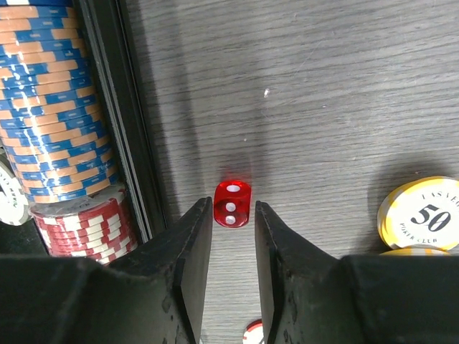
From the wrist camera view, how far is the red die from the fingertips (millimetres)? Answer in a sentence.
From the fingertips, the distance to the red die comes to 10 mm.
